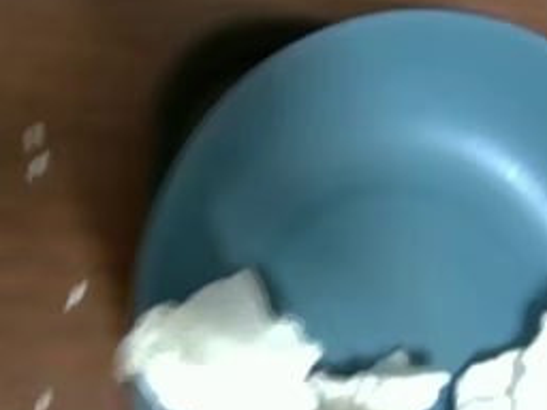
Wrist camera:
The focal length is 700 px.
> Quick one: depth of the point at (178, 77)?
0.240 m.
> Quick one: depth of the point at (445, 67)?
0.243 m.
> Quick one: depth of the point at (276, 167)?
0.225 m.
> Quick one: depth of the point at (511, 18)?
0.293 m.
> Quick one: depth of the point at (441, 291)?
0.248 m.
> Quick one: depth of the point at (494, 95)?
0.249 m.
